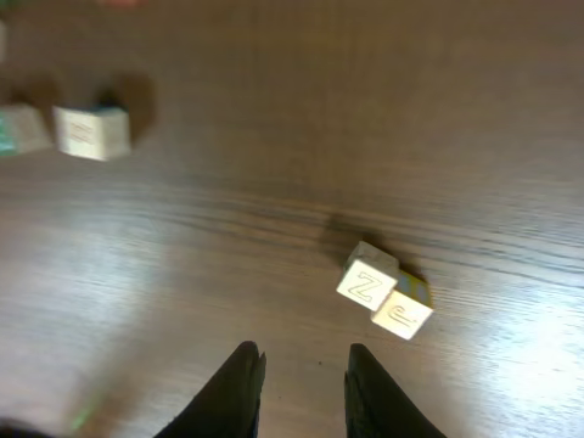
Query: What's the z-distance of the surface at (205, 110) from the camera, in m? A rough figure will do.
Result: 0.26 metres
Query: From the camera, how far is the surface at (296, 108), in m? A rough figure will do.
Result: 0.24 metres
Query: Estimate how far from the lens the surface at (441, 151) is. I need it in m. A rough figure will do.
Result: 0.23 metres
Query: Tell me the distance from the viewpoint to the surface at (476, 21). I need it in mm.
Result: 203 millimetres
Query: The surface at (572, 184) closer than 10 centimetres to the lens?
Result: nope
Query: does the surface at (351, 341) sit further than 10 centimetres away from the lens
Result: yep
